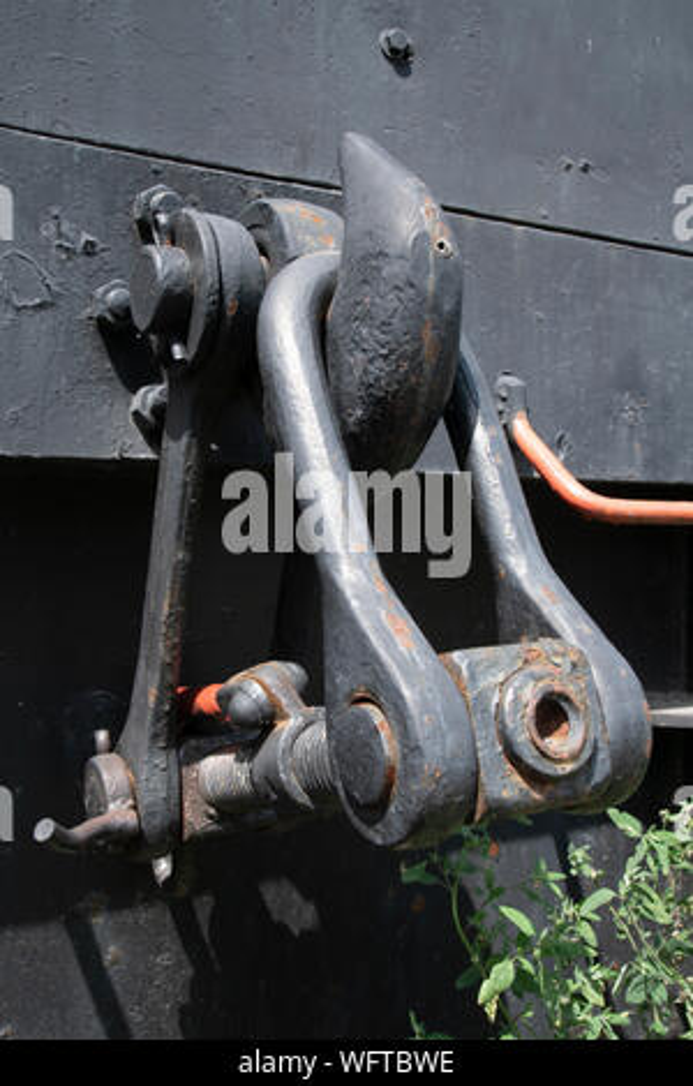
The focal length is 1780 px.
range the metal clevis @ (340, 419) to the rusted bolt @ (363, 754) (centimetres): 20
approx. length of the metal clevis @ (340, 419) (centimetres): 34
